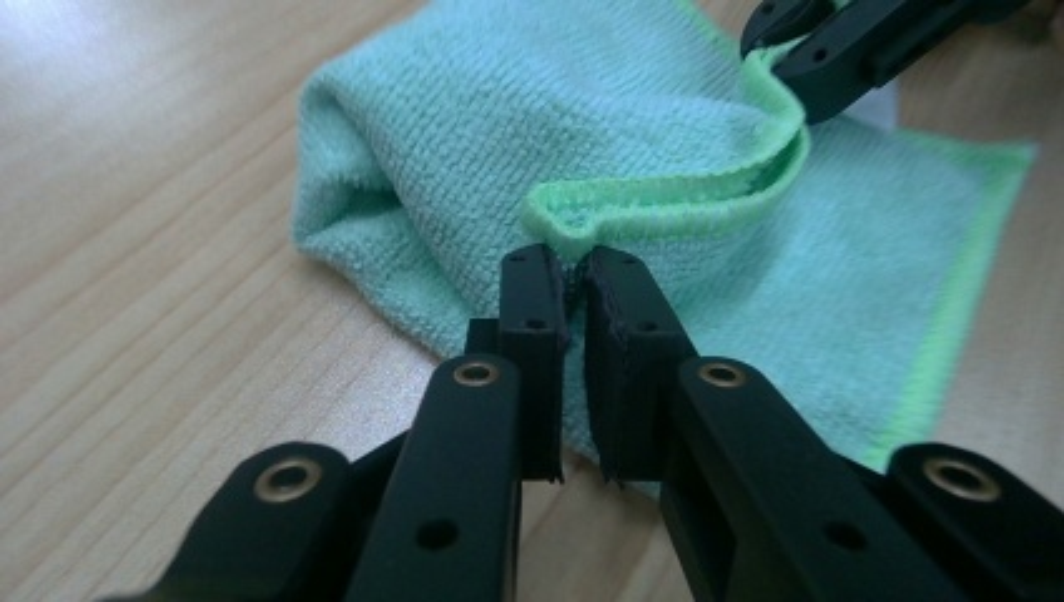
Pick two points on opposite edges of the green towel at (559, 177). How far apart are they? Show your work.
Real size ≈ 16.7 cm
Edge pixels: (301, 111), (982, 285)
Size in the image = √((982 − 301)² + (285 − 111)²) = 703 px
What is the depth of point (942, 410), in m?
0.120
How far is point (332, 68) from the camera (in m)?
0.101
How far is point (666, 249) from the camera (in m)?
0.102
